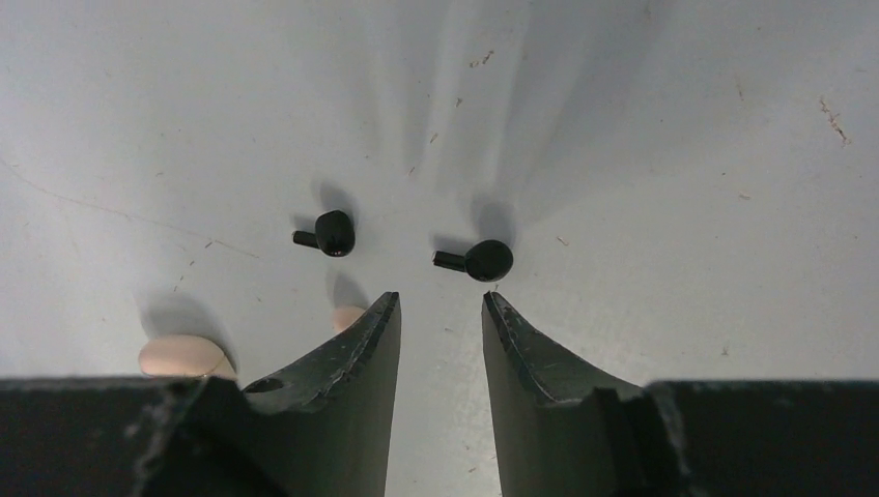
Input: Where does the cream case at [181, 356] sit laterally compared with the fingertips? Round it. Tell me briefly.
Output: Probably 5 inches left.
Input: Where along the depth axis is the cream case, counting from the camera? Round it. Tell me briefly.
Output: That's 9 inches.
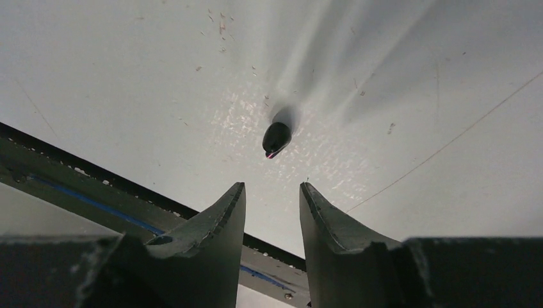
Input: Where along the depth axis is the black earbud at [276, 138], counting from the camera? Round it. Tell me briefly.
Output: That's 6 inches.
